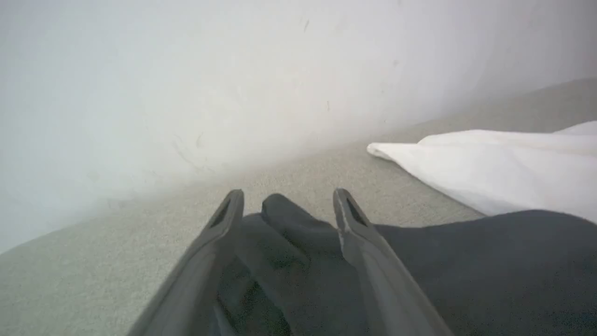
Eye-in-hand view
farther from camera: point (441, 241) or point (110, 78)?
point (110, 78)
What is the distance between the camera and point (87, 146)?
approximately 34.3cm
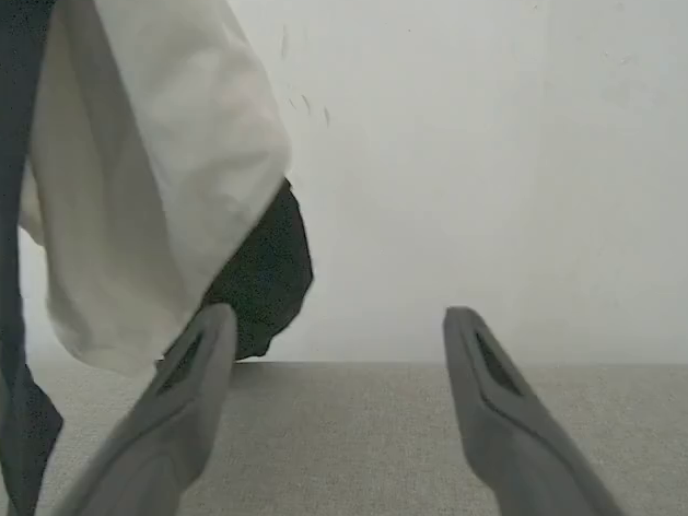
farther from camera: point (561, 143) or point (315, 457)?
point (561, 143)
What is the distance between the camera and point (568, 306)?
approximately 56.3cm
